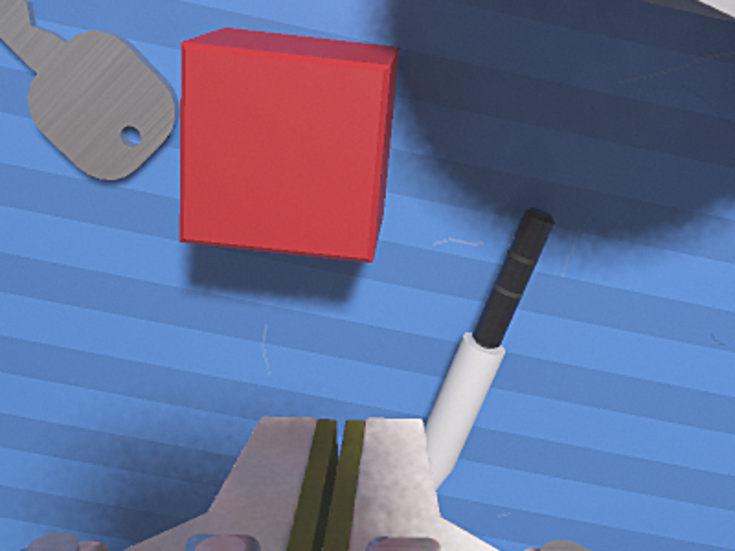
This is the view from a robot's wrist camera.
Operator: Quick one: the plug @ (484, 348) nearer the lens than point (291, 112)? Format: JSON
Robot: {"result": false}
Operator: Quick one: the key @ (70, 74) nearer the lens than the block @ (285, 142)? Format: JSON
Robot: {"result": false}
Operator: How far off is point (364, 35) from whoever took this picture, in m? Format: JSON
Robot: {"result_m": 0.172}
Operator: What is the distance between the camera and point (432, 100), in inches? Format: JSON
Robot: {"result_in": 6.9}
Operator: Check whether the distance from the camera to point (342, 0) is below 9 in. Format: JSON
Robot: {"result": true}
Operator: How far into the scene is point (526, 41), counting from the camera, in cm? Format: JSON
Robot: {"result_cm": 17.0}
